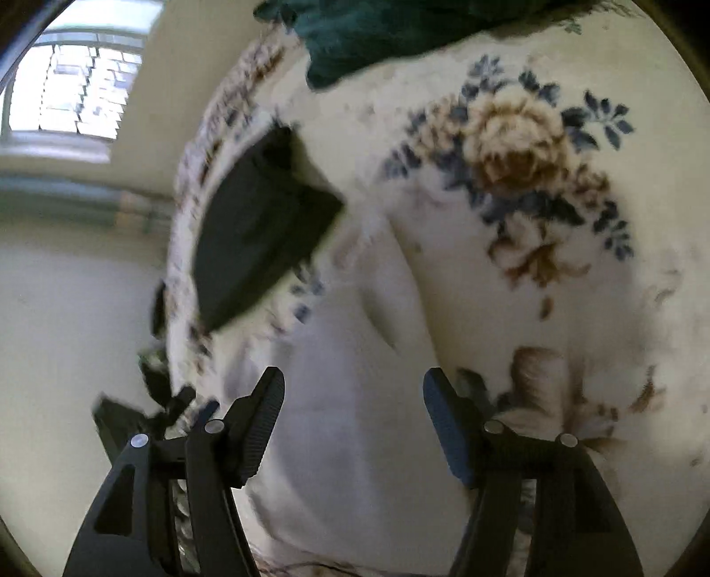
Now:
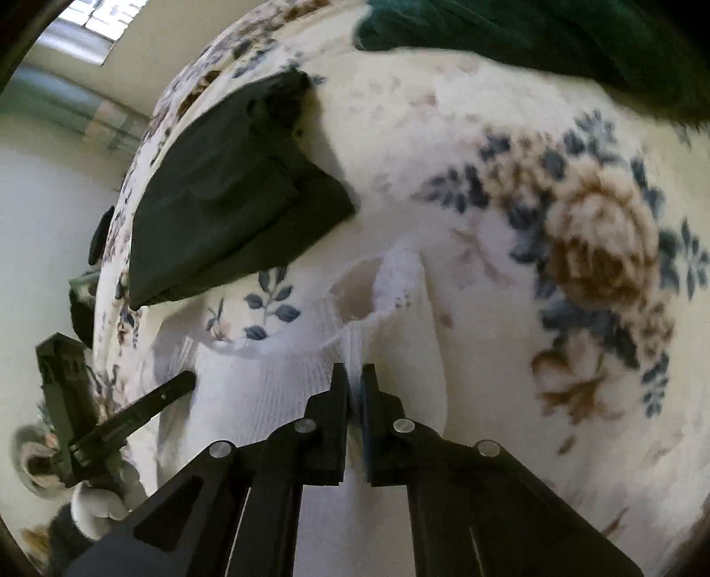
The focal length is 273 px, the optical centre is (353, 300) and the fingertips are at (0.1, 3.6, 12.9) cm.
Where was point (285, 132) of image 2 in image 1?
[285, 171]
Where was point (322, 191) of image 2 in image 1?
[319, 199]
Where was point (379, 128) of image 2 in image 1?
[343, 144]
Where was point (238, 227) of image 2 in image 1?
[270, 240]
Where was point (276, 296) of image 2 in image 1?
[307, 279]
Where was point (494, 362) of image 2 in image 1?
[457, 262]
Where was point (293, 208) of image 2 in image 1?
[304, 215]
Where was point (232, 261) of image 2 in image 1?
[272, 266]
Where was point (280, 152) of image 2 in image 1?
[284, 185]
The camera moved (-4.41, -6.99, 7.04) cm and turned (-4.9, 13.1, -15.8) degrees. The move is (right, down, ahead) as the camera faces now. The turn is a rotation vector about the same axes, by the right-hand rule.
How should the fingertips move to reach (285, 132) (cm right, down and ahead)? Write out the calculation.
Match in image 1: (285, 171)
Lens distortion: too large to triangulate
Estimated depth ≈ 21.8 cm
Right of the camera ≈ -6.4 cm
Down from the camera ≈ -16.0 cm
From the fingertips = (right, down, depth) - fingertips = (-6.4, -16.0, 21.8) - (0.1, 3.6, 12.9) = (-6.5, -19.6, 8.9) cm
Would the fingertips close on that exact spot? no
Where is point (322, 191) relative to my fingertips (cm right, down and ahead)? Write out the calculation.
Match in image 1: (319, 199)
Lens distortion: small
Without the rotation = (319, 199) rotated by (4.9, -13.1, 15.8) degrees = (286, 151)
Disparity in y = 151 - 191 = -40 px
Pixels from centre = 151 - 300 = -149 px
Depth = (focal length · move down - pixels from centre · move ahead) / disparity = (273 · (-6.99) - (-149) · 7.04) / (-40) = (-1908.27 - (-1048.96)) / (-40) = -859.31 / (-40) = 21.5 cm
Right of the camera ≈ -2.6 cm
Down from the camera ≈ -9.2 cm
From the fingertips = (right, down, depth) - fingertips = (-2.6, -9.2, 21.5) - (0.1, 3.6, 12.9) = (-2.7, -12.8, 8.6) cm
Would the fingertips close on that exact spot? no
